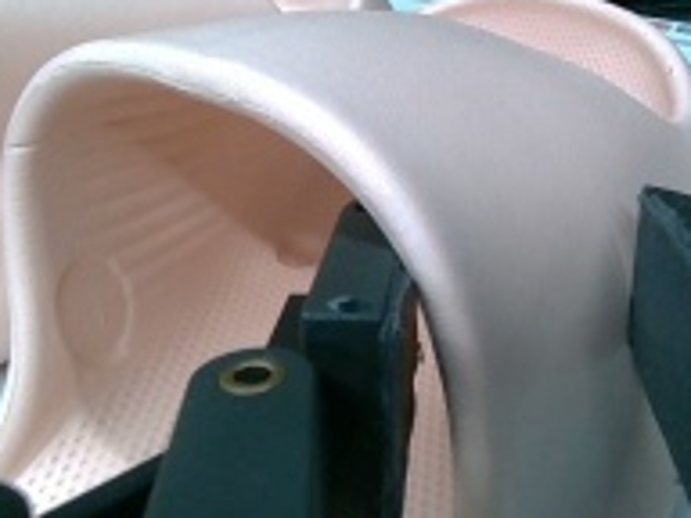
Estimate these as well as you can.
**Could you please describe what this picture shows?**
A close-up shows a dark gripper at the curved opening of a pale pink slipper with a textured insole, with another pink textured item behind it.

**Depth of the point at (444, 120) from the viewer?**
0.10m.

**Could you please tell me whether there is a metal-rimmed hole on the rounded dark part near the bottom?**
Yes, there is.

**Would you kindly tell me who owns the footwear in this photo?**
Sorry, I can't tell from the photo.

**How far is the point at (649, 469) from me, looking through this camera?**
0.12m.

